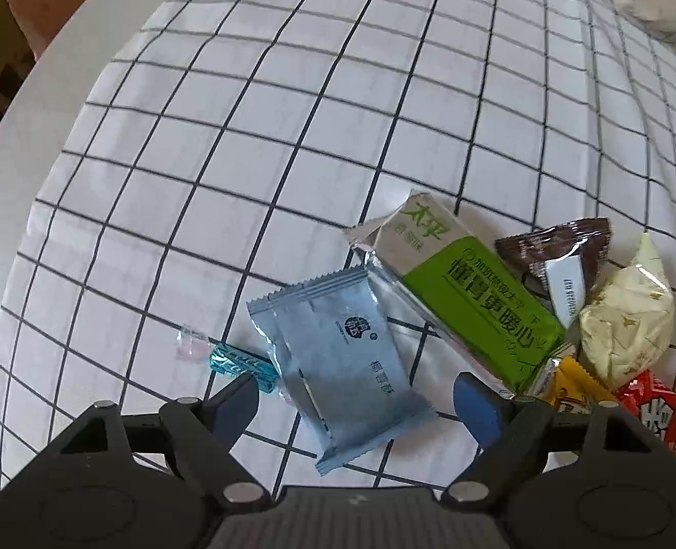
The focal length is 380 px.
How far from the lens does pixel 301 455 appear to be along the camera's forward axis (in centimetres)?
17.2

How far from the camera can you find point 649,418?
147 mm

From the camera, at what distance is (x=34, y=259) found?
0.622 ft

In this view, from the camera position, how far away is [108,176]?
0.656 feet

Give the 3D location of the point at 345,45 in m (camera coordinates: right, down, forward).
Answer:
(0.003, -0.151, 0.221)

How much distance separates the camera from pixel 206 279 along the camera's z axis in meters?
0.189

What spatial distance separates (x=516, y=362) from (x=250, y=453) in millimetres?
136

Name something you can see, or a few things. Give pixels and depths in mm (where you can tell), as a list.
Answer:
- cream pouch (627, 325): 138 mm
- green packet (469, 295): 169 mm
- yellow packet (573, 391): 156 mm
- black-grid white tablecloth (309, 115): 209 mm
- brown wrapper (560, 259): 162 mm
- small teal candy (241, 364)

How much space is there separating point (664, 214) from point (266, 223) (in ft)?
0.884

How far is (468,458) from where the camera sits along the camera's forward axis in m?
0.172

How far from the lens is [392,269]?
6.72 inches

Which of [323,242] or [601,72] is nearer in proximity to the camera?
[323,242]

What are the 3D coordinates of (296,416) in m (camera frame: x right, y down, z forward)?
(-0.020, 0.068, 0.176)

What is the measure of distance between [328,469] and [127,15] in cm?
36.1

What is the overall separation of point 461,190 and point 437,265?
0.056 m

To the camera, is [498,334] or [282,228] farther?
[282,228]

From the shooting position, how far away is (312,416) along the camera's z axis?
154mm

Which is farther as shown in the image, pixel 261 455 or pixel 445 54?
pixel 445 54
